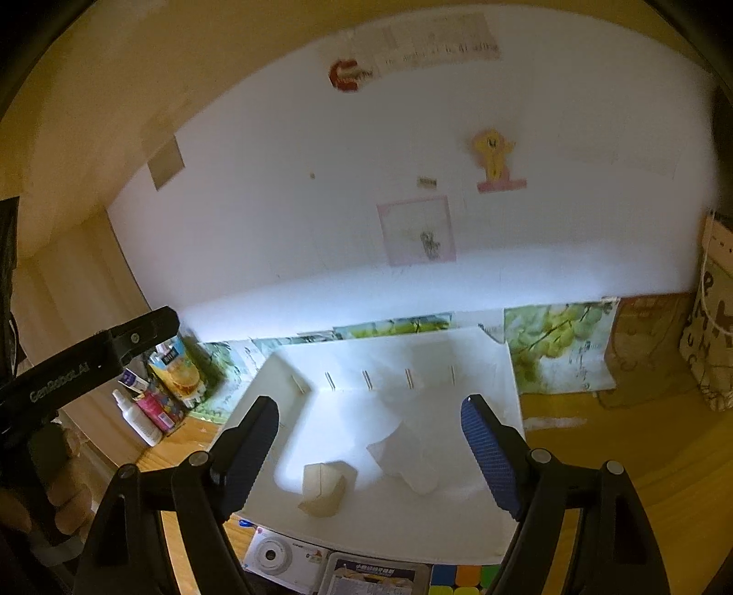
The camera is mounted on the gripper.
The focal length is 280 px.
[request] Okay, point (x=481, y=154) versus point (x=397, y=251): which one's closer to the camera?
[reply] I'd say point (x=481, y=154).
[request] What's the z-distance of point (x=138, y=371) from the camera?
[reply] That's 16.2 inches.
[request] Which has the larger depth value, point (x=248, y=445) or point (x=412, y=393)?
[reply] Point (x=412, y=393) sits farther back.
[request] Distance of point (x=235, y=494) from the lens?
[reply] Depth: 2.7 inches.
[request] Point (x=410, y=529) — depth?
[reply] Roughly 8.6 inches.
